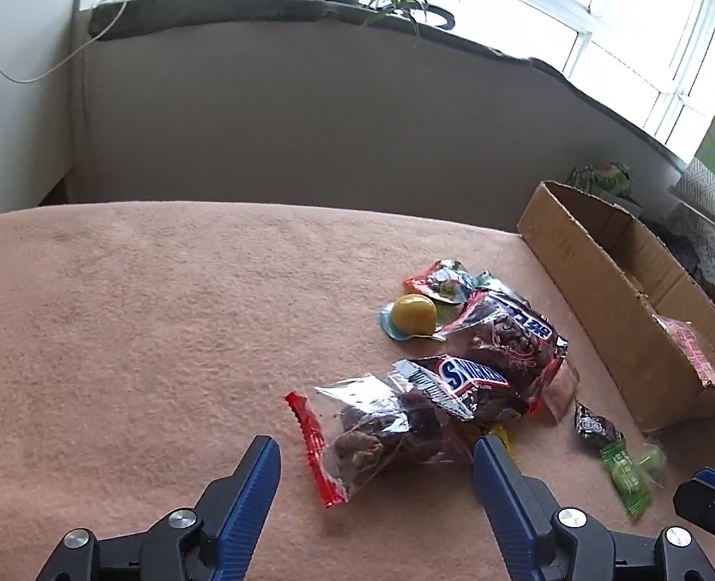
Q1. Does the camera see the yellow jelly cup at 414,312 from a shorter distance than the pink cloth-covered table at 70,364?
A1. no

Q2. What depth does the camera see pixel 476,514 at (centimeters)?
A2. 14.5

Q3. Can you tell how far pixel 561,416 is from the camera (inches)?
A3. 7.9

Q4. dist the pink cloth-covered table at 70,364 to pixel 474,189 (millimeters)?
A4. 835

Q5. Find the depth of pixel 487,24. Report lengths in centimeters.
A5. 121.7

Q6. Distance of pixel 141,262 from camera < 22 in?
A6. yes

